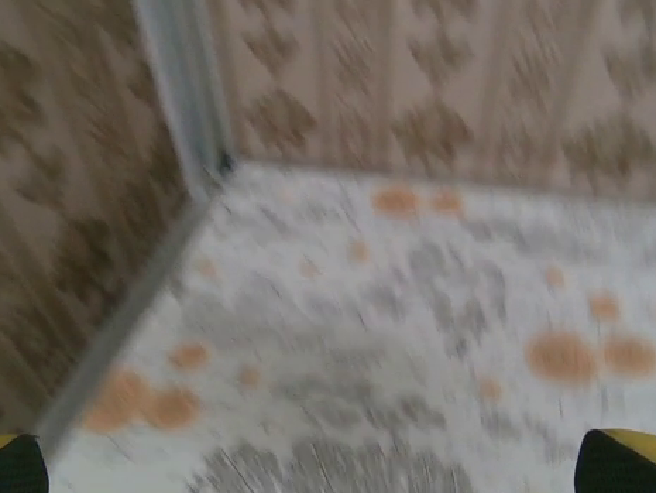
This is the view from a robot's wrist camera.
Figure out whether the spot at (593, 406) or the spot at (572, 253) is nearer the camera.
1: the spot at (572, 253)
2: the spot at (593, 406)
2
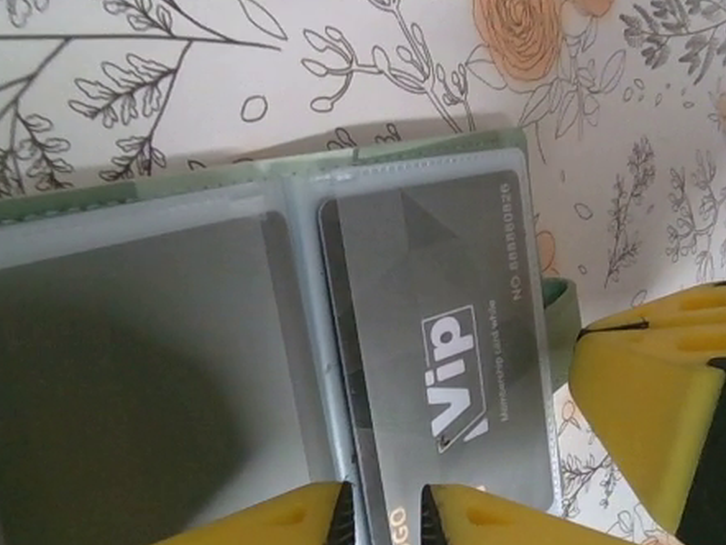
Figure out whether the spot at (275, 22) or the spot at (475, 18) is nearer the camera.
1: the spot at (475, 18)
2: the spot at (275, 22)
2
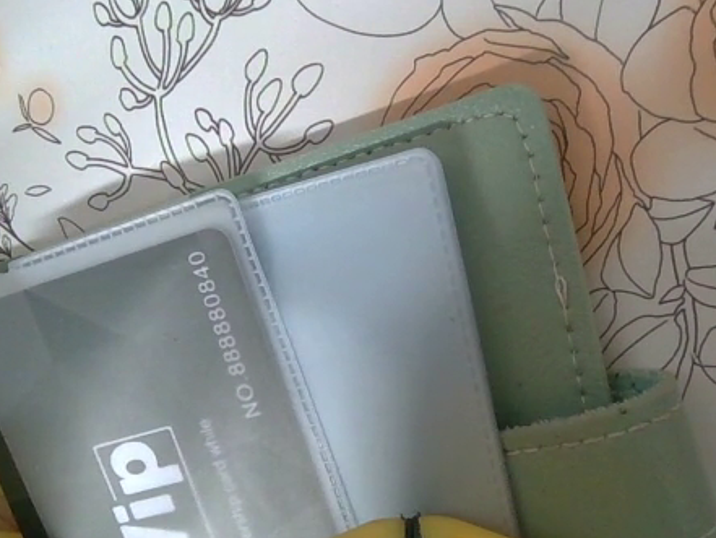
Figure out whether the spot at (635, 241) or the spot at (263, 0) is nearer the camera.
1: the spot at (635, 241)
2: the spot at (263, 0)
1
